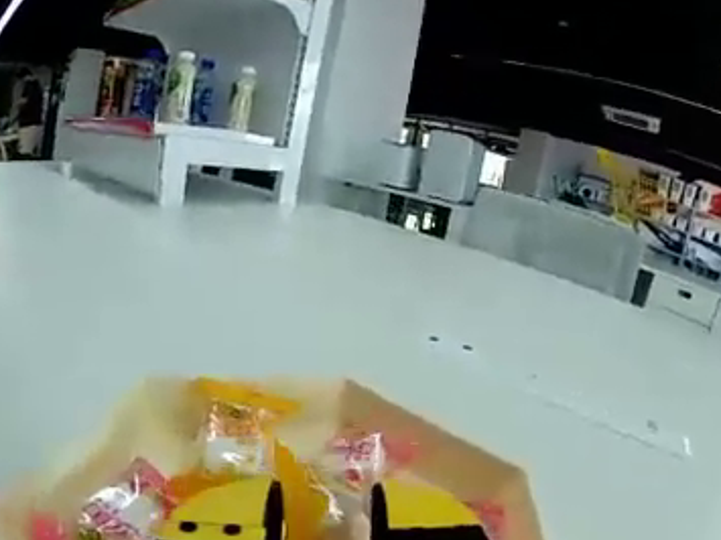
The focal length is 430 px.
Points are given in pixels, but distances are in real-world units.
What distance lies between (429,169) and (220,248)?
203.6cm

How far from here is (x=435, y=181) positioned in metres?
2.418

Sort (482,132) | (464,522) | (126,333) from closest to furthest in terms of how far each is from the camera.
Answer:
(464,522) < (126,333) < (482,132)

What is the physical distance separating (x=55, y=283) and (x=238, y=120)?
2.492 ft

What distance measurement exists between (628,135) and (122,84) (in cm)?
665.9

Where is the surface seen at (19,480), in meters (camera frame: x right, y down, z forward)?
(-0.152, 0.096, 0.129)

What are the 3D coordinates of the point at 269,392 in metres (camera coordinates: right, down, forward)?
(-0.046, 0.063, 0.209)

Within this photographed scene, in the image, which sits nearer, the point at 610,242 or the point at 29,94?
the point at 610,242

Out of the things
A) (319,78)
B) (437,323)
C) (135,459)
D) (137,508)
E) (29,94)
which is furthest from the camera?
(29,94)

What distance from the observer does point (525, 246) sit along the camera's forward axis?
0.954 meters

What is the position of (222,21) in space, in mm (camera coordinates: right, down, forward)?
(-367, -695, 998)

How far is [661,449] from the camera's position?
262mm

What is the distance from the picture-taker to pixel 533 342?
0.456 metres

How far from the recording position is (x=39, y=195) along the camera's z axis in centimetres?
69.7

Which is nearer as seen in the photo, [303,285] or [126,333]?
[126,333]

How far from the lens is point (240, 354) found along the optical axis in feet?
0.998

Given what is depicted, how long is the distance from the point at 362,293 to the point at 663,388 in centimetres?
37.9

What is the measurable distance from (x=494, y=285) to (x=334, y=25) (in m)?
2.533

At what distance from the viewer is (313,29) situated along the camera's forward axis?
954mm

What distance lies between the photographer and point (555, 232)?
92.2 centimetres

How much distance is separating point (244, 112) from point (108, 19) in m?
0.662

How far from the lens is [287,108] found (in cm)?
99.9

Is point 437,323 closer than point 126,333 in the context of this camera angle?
No
